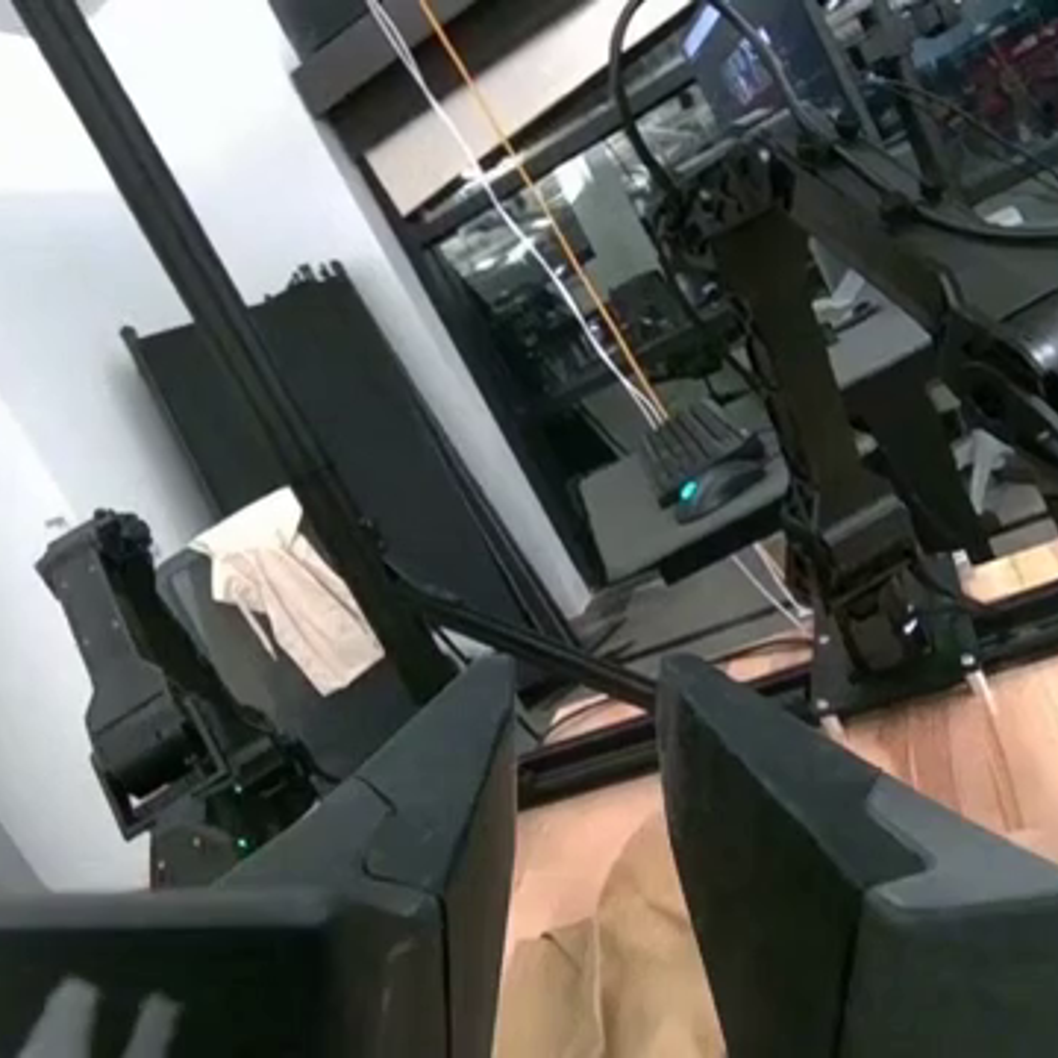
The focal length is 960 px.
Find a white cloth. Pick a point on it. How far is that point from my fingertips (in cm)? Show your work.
Where the fingertips would meet: pixel (601, 692), depth: about 10.9 cm
White cloth: pixel (271, 577), depth: about 202.8 cm
Ahead = object depth - fingertip depth = 202.8 - 10.9 = 191.9 cm
Right of the fingertips: about -51.4 cm
Down from the fingertips: about 8.4 cm
Distance = sqrt(ahead^2 + right^2 + down^2) = sqrt(191.9^2 + (-51.4)^2 + 8.4^2) = 198.8 cm
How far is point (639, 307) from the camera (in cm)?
352.8
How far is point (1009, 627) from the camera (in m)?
0.695
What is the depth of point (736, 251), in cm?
57.6
